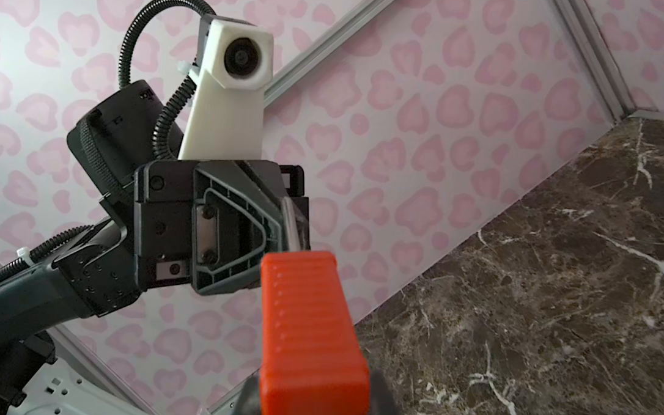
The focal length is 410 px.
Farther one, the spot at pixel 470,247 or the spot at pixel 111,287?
spot at pixel 470,247

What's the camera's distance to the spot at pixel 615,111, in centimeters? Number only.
72.4

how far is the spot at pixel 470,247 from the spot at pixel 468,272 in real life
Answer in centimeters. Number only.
5.7

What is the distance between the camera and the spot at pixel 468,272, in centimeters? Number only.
66.1

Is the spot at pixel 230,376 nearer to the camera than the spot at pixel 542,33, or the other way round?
spot at pixel 542,33

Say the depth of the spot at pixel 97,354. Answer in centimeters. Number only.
77.4

